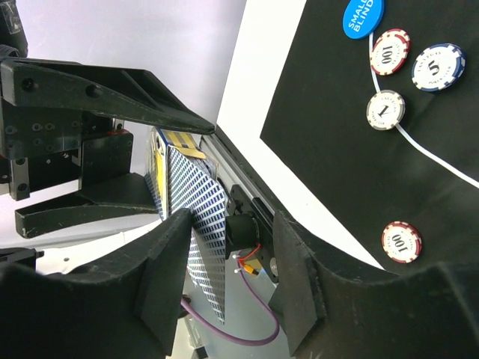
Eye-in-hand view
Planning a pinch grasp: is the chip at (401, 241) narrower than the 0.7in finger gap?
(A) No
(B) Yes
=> A
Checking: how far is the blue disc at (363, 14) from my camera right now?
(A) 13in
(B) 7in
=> A
